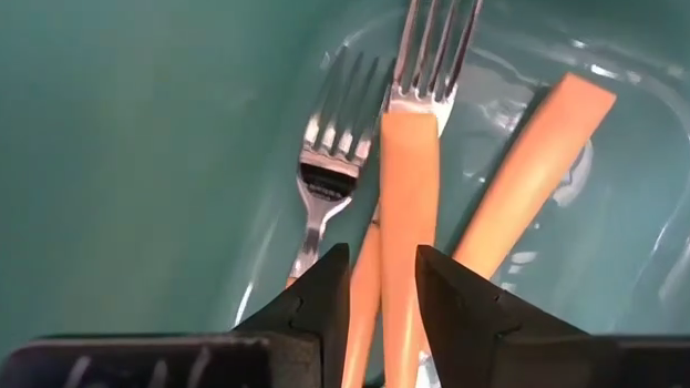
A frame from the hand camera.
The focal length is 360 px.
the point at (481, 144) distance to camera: 13.1 cm
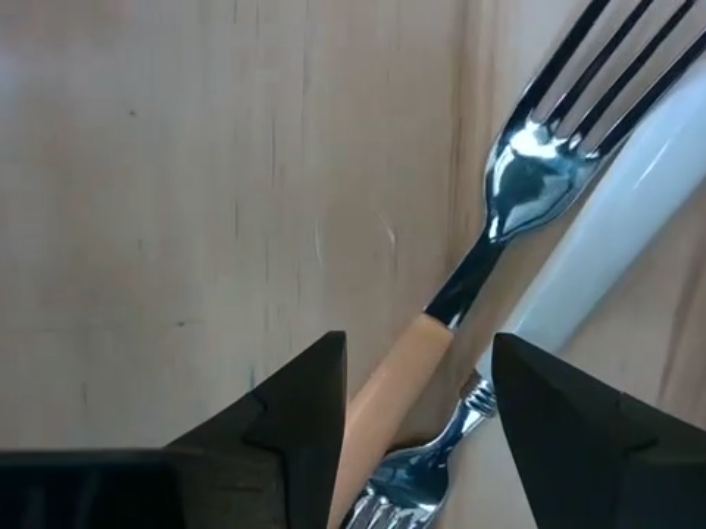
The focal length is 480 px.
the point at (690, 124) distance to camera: 9.8 cm
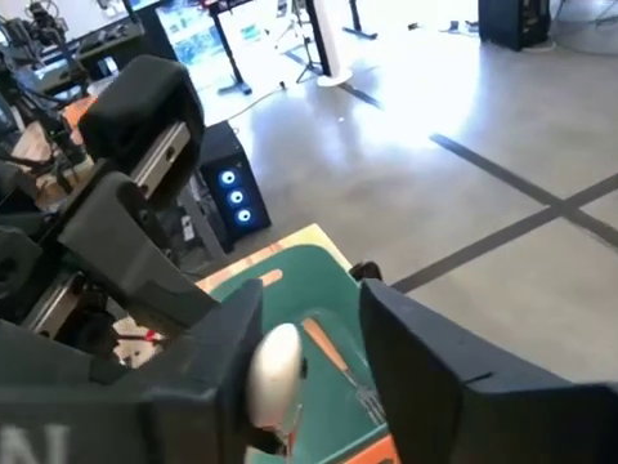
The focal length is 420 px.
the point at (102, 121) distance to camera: 13.9 cm
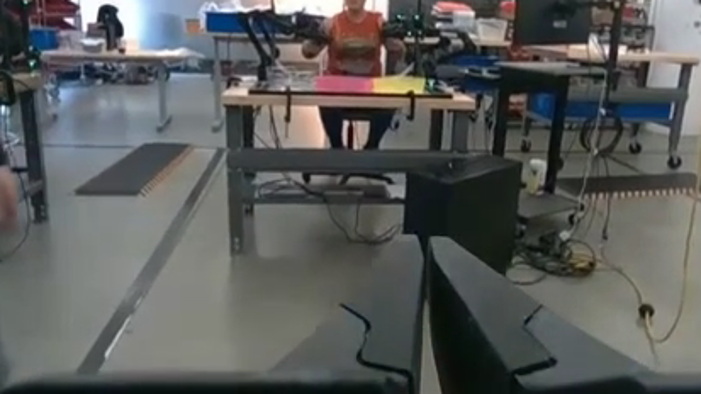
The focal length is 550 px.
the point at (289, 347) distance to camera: 212.9 cm
